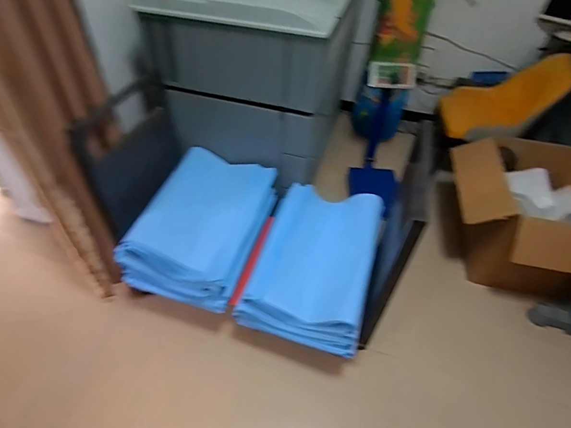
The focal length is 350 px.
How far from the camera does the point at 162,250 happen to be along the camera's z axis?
137.2 centimetres

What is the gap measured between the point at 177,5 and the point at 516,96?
213.2cm

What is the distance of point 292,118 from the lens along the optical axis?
149.7 cm

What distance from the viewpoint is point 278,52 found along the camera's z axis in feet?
4.41

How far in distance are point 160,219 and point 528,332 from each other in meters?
2.00

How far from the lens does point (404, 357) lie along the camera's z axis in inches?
91.19

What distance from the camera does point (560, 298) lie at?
1848mm

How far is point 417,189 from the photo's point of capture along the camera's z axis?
129.6 cm

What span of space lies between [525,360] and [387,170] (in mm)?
1323

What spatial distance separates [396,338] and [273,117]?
1.71 metres

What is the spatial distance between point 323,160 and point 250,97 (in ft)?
4.47

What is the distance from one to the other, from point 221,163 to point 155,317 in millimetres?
885

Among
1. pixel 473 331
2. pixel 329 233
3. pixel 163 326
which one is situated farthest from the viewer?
pixel 473 331

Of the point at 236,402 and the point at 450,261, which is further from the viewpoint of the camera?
the point at 450,261

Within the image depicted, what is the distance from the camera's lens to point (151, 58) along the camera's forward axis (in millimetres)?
1415

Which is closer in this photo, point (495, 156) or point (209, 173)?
point (209, 173)

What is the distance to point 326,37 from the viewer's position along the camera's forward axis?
1233mm

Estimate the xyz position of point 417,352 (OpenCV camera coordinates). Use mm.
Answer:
(827, 873, 2284)

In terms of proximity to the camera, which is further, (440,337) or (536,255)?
(440,337)

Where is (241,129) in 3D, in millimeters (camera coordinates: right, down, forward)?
(-197, -376, 1564)

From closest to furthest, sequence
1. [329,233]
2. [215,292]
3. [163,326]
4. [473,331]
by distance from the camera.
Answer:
[215,292] → [329,233] → [163,326] → [473,331]

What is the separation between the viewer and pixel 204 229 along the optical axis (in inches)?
57.28

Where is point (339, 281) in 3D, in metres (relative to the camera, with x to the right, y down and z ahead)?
(0.209, 0.266, 1.401)
